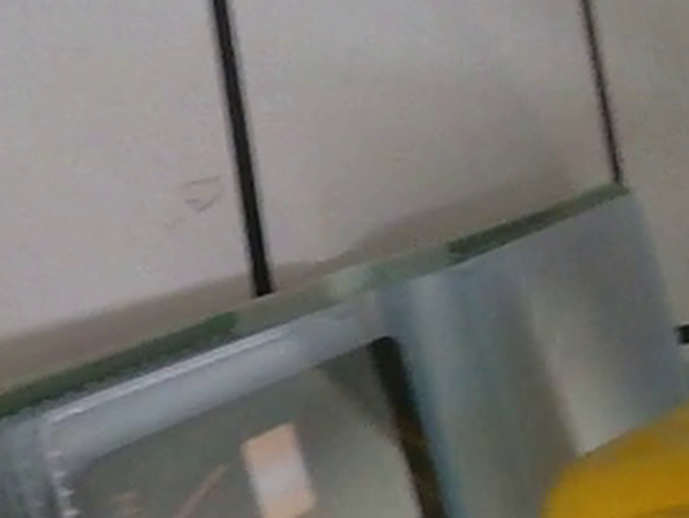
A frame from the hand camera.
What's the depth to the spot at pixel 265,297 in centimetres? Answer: 14.0 centimeters
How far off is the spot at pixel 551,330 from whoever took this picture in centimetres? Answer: 16.2 centimeters
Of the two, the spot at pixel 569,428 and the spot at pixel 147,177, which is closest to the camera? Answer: the spot at pixel 147,177
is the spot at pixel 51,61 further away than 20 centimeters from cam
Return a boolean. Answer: false
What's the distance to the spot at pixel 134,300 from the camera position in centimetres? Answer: 12.4 centimeters
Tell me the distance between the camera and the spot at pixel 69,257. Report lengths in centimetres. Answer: 11.8 centimeters
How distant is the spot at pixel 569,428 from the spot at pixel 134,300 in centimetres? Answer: 7.5 centimeters
